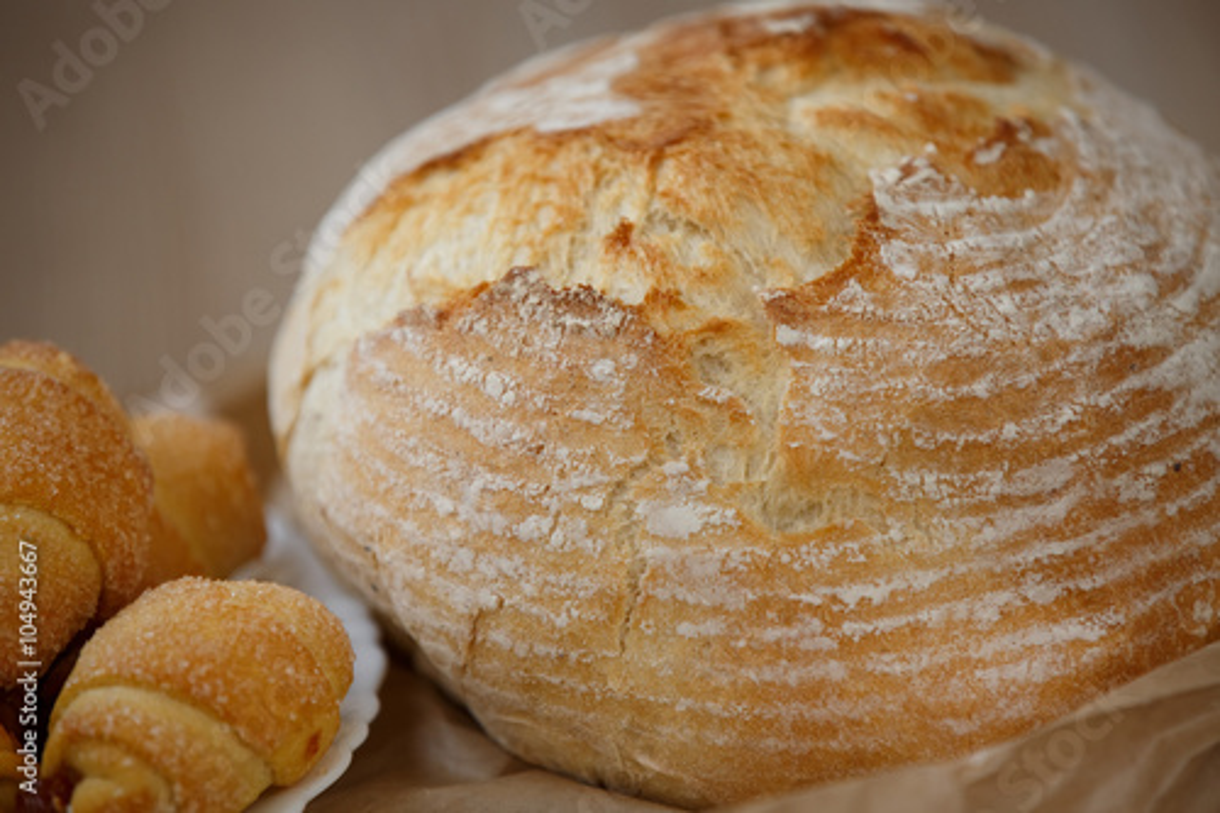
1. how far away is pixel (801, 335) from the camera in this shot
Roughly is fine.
~54 centimetres
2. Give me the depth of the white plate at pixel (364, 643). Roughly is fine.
~59 centimetres
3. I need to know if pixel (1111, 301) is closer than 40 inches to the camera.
Yes
